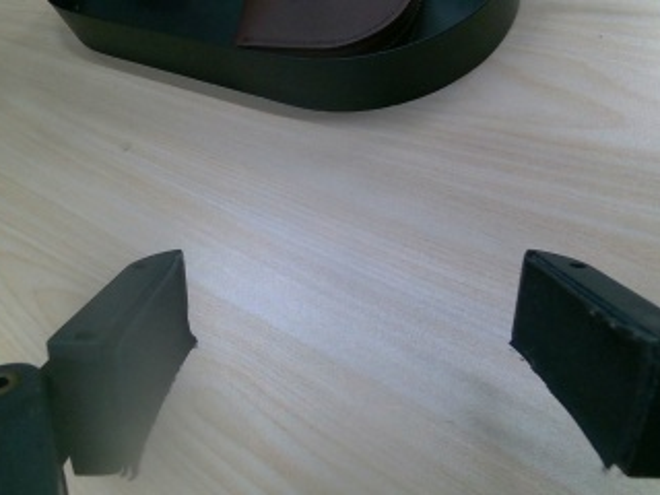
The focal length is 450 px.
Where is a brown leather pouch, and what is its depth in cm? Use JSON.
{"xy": [310, 25], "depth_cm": 19.5}
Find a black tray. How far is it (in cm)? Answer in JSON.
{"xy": [170, 36], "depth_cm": 21.7}
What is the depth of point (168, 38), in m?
0.220
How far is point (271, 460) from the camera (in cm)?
14.3
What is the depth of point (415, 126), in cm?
19.2
